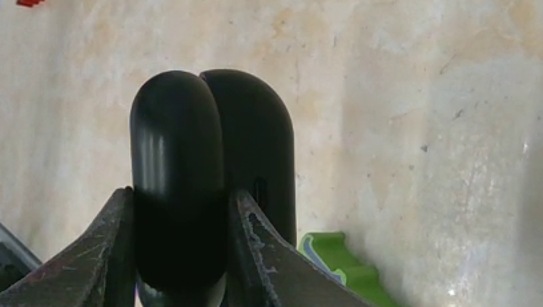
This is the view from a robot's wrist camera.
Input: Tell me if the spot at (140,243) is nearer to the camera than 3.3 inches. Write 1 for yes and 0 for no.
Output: 0
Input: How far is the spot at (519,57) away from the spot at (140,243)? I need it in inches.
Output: About 5.3 inches, straight-line.
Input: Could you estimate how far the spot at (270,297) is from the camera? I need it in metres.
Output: The depth is 0.082 metres.
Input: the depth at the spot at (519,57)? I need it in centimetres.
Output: I'd estimate 19.4 centimetres.
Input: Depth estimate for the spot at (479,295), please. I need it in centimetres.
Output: That's 20.1 centimetres.
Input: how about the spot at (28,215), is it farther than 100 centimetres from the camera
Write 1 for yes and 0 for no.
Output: 0
